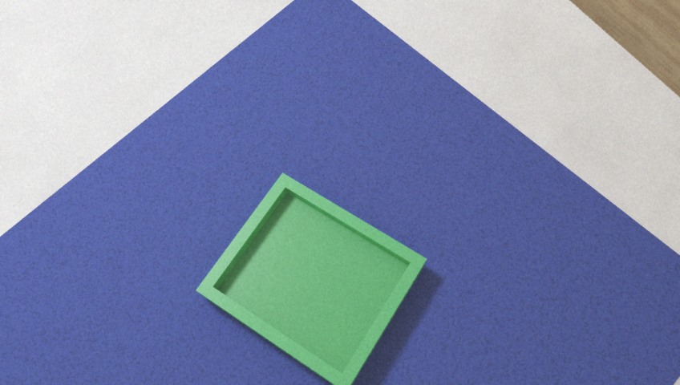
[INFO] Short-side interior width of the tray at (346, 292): 6.7 centimeters
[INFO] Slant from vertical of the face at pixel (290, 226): 90 degrees
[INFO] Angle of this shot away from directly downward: 22 degrees
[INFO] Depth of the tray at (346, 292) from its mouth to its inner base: 0.8 centimeters
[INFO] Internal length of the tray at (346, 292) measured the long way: 8.1 centimeters
